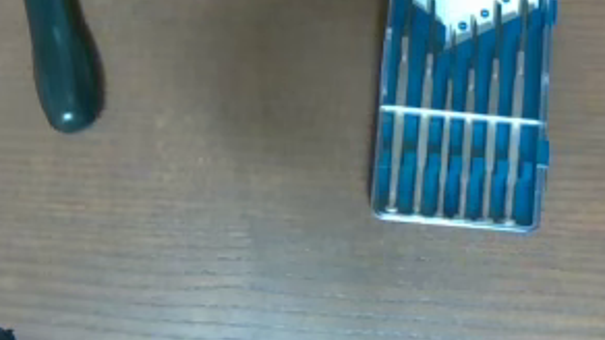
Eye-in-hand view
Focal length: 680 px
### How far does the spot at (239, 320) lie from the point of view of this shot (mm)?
288

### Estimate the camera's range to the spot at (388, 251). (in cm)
28.7

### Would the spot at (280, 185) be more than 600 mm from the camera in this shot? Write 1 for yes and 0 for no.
0

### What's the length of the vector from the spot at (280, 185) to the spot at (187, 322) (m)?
0.068

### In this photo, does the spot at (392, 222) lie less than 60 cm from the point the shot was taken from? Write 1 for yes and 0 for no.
1

